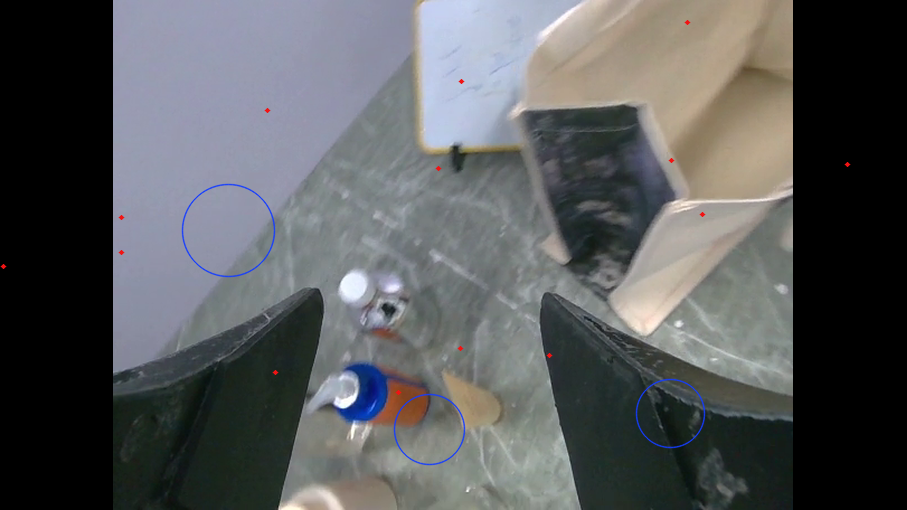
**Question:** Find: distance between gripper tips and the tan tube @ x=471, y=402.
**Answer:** I'd put it at 28.3 cm.

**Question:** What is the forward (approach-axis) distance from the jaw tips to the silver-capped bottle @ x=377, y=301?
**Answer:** Roughly 15.9 cm ahead of the tips.

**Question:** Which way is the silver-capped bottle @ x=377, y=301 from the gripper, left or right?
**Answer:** I'd say left.

